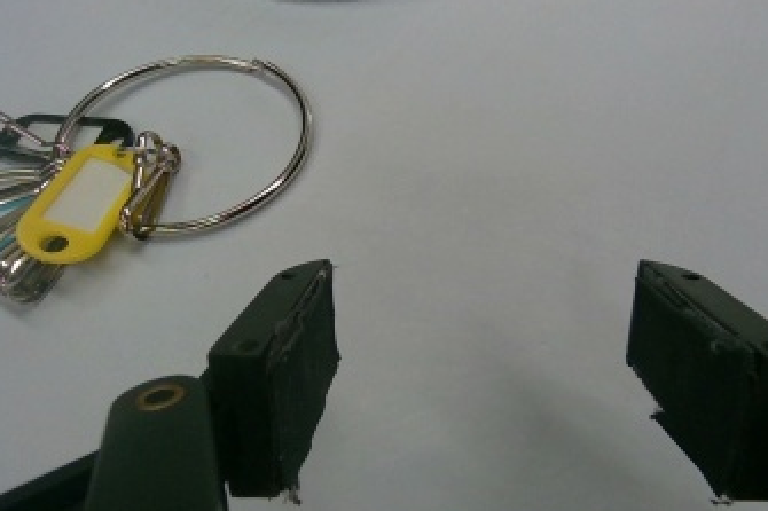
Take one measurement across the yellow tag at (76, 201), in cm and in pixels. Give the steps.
Physical span ≈ 2.4 cm
Edges: (53, 181), (111, 230)
Span in pixels = √((111 - 53)² + (230 - 181)²) = 76 px
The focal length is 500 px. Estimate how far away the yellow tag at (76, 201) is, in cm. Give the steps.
Depth = focal length · physical span / span in pixels = 500 · 2.4 / 76 = 15.8 cm
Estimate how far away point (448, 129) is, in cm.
18.2
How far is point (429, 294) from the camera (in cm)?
14.9
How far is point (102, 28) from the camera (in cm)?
21.6
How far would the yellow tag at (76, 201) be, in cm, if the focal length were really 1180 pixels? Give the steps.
Depth = focal length · physical span / span in pixels = 1180 · 2.4 / 76 = 37.3 cm
